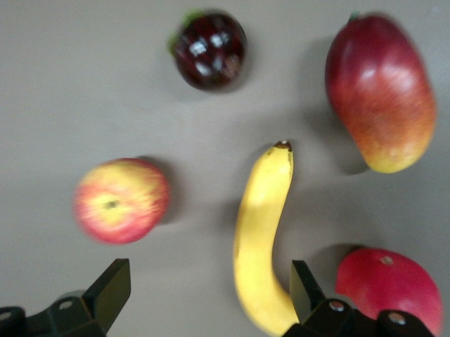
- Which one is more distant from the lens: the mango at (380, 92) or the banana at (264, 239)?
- the banana
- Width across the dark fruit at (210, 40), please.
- 5.9 centimeters
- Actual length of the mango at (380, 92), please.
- 11.3 centimeters
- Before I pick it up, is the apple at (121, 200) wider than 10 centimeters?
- no
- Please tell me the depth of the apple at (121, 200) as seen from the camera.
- 21.3 centimeters
